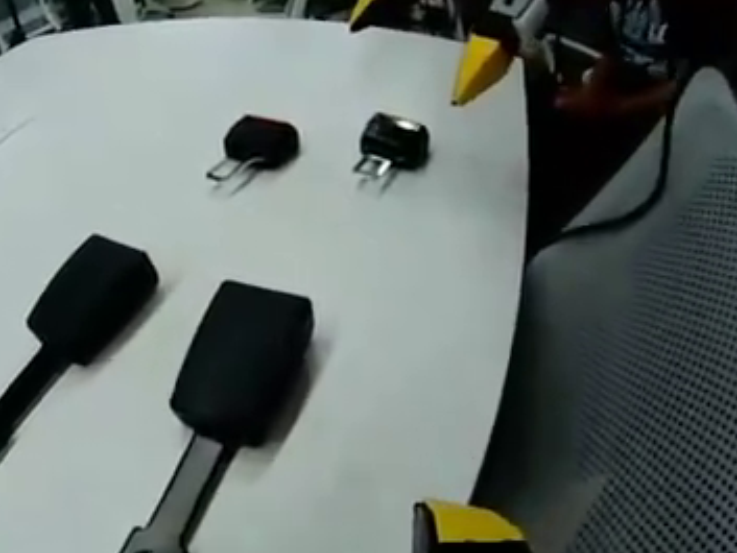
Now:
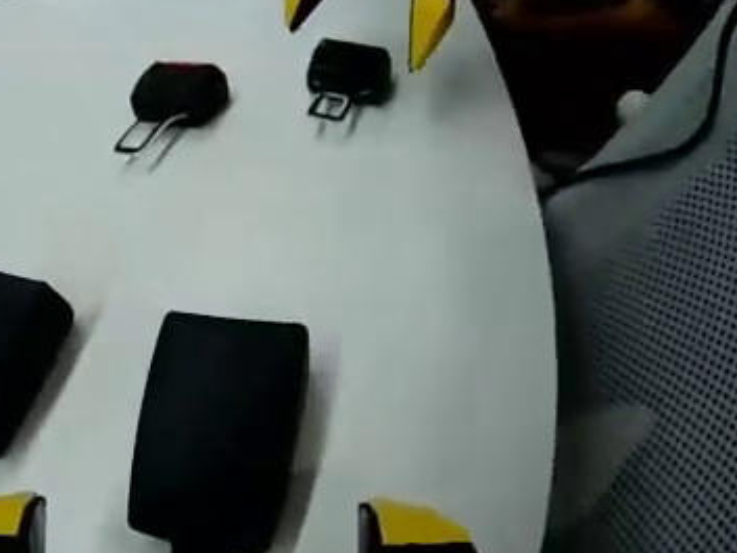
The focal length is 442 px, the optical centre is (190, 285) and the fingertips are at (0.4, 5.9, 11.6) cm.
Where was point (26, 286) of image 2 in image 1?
[131, 253]
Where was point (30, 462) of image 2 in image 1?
[106, 371]
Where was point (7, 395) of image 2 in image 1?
[103, 321]
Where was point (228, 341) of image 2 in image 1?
[259, 302]
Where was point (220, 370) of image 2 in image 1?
[251, 316]
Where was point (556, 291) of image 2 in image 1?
[525, 326]
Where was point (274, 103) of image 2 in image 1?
[332, 158]
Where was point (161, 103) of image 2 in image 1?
[246, 147]
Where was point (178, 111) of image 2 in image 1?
[257, 155]
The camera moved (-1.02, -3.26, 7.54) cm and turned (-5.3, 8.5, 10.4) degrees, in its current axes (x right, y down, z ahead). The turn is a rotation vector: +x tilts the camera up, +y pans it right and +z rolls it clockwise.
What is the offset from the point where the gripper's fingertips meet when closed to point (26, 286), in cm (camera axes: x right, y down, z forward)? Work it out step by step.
Same point in image 1: (131, 253)
Lens distortion: small
Without the rotation = (131, 253) rotated by (5.3, -8.5, -10.4) degrees = (53, 228)
Disparity in y = 228 − 286 = -58 px
Pixels from centre = 228 − 285 = -57 px
Depth = (focal length × move down − pixels from centre × move ahead) / disparity = (442 × (-3.26) − (-57) × 7.54) / (-58) = (-1440.92 − (-429.78)) / (-58) = -1011.14 / (-58) = 17.4 cm
Right of the camera ≈ -6.8 cm
Down from the camera ≈ 0.1 cm
From the fingertips = (right, down, depth) − fingertips = (-6.8, 0.1, 17.4) − (0.4, 5.9, 11.6) = (-7.2, -5.8, 5.8) cm
If I closed now, would that point be between the fingertips? no
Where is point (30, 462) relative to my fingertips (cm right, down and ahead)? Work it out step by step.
Same point in image 1: (106, 371)
Lens distortion: too large to triangulate
Estimated depth ≈ 15.1 cm
Right of the camera ≈ -6.1 cm
Down from the camera ≈ 6.7 cm
From the fingertips = (right, down, depth) − fingertips = (-6.1, 6.7, 15.1) − (0.4, 5.9, 11.6) = (-6.5, 0.8, 3.5) cm
If I closed now, would that point be between the fingertips? no
